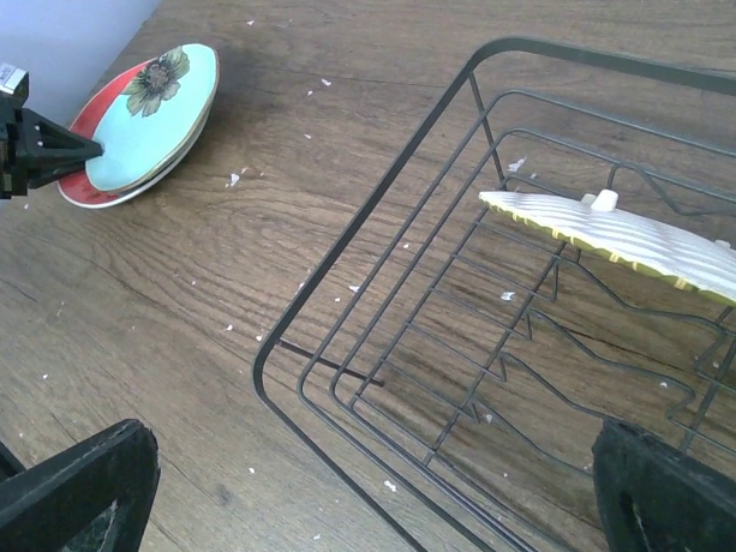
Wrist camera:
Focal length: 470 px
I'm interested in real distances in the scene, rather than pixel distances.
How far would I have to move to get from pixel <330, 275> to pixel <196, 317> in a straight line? 13.3 centimeters
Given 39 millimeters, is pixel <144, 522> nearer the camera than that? no
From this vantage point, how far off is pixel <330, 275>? 38.9 centimeters
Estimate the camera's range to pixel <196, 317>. 42.0 centimeters
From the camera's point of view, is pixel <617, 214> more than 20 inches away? no
